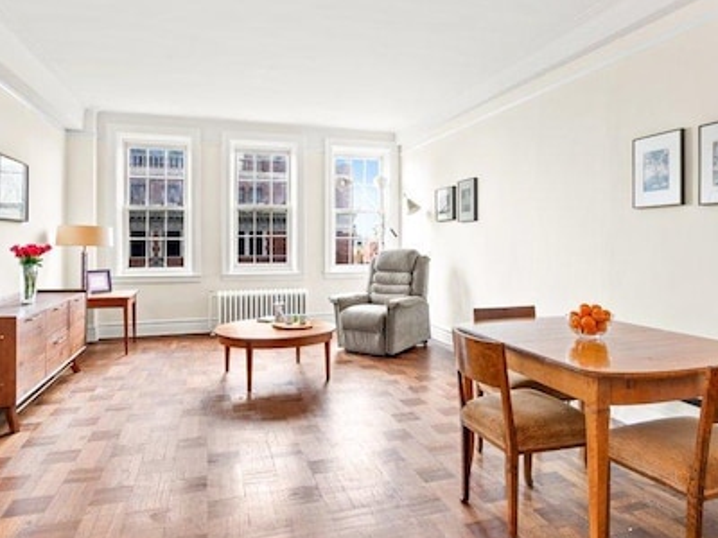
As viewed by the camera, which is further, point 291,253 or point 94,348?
point 291,253

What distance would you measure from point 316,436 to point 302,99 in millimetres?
3925

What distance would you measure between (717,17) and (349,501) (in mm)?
3221

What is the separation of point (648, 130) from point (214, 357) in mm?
4422

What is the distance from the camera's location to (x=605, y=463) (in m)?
1.95

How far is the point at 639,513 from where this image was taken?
8.08 ft

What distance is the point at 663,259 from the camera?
3.39 meters

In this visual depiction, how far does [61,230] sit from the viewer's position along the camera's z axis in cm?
588

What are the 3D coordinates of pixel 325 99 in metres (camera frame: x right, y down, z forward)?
(-0.35, -1.85, 6.11)

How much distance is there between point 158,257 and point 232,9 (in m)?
4.10

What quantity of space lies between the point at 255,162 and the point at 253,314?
202cm

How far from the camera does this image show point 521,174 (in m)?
4.91

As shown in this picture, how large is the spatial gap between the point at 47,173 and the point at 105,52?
71.4 inches

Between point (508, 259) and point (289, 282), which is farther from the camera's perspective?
point (289, 282)

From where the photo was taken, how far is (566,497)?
2.64 metres

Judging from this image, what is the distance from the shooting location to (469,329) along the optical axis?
2.89 metres

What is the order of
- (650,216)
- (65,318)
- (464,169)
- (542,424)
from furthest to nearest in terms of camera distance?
(464,169) > (65,318) > (650,216) > (542,424)

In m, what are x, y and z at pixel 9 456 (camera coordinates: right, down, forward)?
(-1.96, 1.05, 3.26)

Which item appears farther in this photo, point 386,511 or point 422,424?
point 422,424

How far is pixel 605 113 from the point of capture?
12.6 feet

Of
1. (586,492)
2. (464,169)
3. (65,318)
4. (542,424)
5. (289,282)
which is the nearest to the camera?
(542,424)

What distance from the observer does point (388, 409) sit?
3990mm

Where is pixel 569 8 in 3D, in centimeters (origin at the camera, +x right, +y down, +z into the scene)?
(142, -175, 366)
